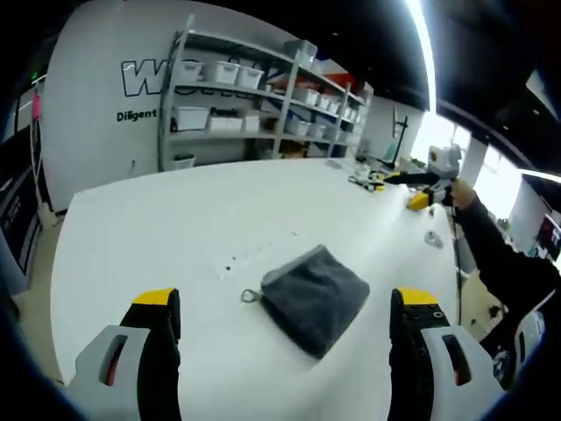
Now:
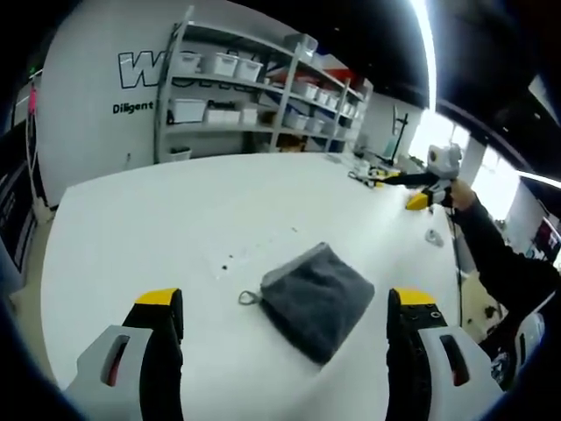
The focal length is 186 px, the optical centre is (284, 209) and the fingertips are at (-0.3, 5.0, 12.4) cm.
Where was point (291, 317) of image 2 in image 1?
[288, 312]
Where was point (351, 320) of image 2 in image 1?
[345, 317]
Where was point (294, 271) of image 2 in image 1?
[292, 271]
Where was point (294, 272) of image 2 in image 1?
[292, 272]
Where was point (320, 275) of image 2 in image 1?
[316, 275]
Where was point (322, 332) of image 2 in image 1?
[317, 328]
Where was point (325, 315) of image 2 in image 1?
[320, 311]
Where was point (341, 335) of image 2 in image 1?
[336, 331]
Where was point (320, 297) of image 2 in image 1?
[315, 295]
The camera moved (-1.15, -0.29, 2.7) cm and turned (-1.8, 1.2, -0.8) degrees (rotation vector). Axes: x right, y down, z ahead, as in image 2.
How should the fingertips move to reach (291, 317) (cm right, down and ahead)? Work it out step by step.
Same point in image 1: (288, 312)
Lens distortion: large, but it has little effect on this depth
Corrected for the turn = (288, 312) rotated by (1.8, -1.2, 0.8) degrees = (283, 304)
Disparity in y = 304 - 317 = -13 px
Pixels from centre = 304 - 209 = 95 px
Depth = (focal length · move down - pixels from centre · move ahead) / disparity = (186 · (-0.29) - 95 · 2.7) / (-13) = (-53.94 - 256.5) / (-13) = -310.44 / (-13) = 23.9 cm
Right of the camera ≈ 1.1 cm
Down from the camera ≈ 15.7 cm
From the fingertips = (right, down, depth) - fingertips = (1.1, 15.7, 23.9) - (-0.3, 5.0, 12.4) = (1.4, 10.7, 11.5) cm
If I closed now, would that point be between the fingertips? no
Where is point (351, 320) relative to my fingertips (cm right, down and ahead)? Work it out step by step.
Same point in image 1: (345, 317)
Lens distortion: too large to triangulate
Depth ≈ 24.8 cm
Right of the camera ≈ 11.0 cm
Down from the camera ≈ 17.9 cm
From the fingertips = (right, down, depth) - fingertips = (11.0, 17.9, 24.8) - (-0.3, 5.0, 12.4) = (11.3, 12.9, 12.4) cm
If I closed now, would that point be between the fingertips? no
